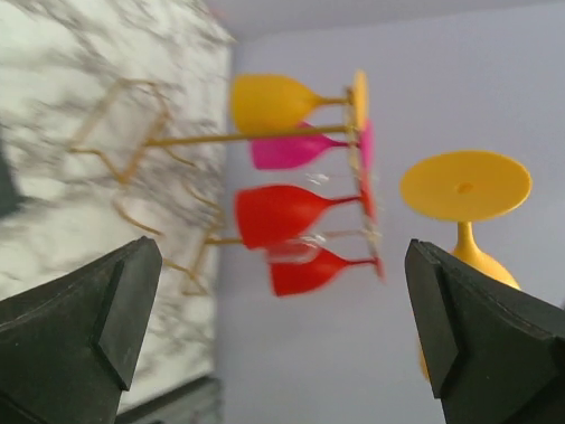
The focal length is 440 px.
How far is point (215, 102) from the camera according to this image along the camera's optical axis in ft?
2.971

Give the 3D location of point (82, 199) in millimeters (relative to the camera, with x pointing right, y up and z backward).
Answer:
(-253, 16, -564)

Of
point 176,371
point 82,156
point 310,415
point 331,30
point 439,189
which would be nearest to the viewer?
point 439,189

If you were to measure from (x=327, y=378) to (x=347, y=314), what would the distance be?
0.416 ft

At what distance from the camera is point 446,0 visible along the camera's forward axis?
2.649 ft

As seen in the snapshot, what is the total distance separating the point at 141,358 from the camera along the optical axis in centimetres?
68.0

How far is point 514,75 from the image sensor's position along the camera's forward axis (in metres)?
0.796

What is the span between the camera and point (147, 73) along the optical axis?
2.252 ft

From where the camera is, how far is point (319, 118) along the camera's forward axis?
0.929 meters

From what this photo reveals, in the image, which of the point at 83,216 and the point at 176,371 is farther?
the point at 176,371

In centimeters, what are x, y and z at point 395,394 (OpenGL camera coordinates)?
(20.6, -33.1, -79.8)

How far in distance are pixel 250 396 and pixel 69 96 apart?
64.9 centimetres

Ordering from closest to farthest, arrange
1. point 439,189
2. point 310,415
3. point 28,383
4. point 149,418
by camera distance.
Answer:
point 28,383, point 439,189, point 149,418, point 310,415

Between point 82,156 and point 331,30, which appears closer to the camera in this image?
point 82,156

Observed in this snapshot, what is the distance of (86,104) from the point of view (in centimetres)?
56.7

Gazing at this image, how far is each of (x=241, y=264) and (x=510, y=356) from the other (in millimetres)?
855

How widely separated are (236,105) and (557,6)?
66.1 cm

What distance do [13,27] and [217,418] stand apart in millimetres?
774

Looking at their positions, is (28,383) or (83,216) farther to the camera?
(83,216)

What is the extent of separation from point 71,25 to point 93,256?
29.2cm

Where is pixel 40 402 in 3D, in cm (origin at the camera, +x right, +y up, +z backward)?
(-4.7, -3.7, -8.8)

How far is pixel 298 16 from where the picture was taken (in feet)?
2.940

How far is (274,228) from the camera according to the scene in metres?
0.559
